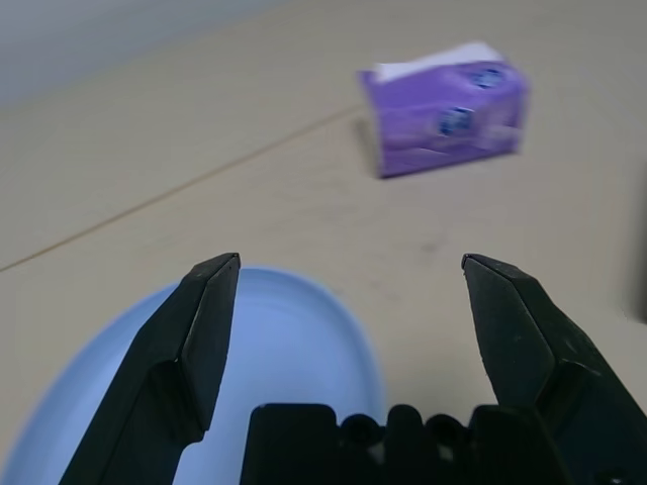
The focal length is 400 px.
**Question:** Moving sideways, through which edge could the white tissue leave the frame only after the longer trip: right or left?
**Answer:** Left.

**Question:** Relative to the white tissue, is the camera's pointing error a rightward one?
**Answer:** No.

